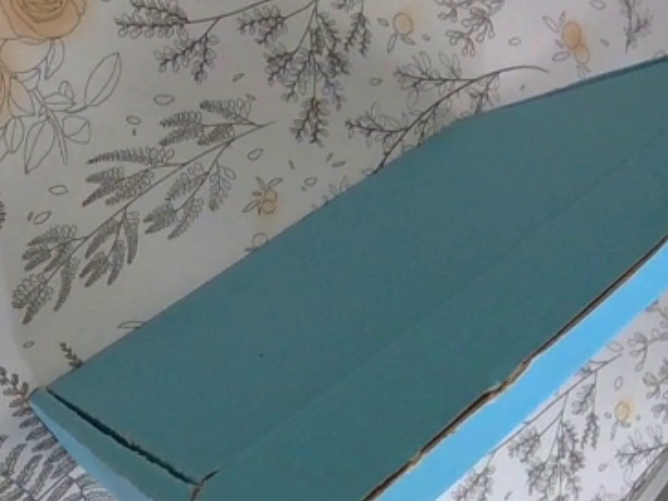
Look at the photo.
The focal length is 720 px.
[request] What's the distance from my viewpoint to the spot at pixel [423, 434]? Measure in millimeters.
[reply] 99 millimeters
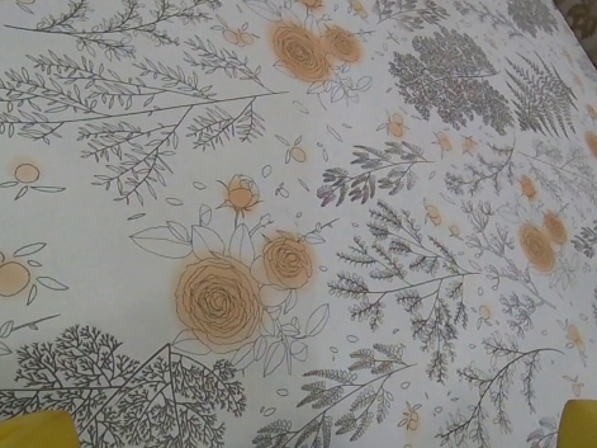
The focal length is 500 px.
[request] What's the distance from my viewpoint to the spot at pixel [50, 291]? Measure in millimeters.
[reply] 174 millimeters
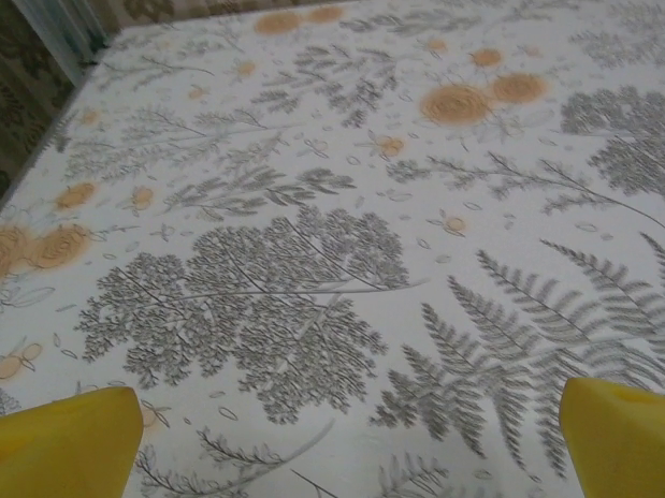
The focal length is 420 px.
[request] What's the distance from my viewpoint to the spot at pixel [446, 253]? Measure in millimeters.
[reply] 192 millimeters
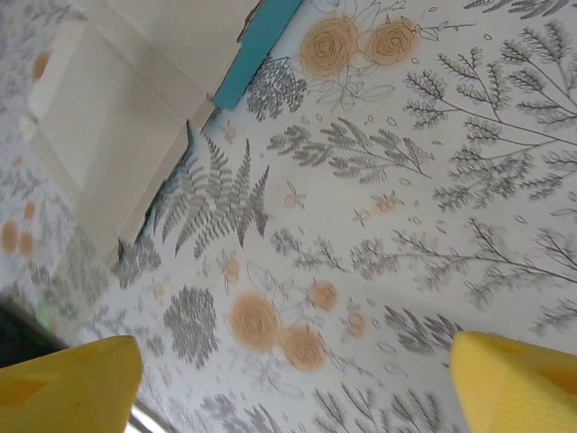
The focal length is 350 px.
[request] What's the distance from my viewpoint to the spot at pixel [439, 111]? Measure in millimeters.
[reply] 197 millimeters
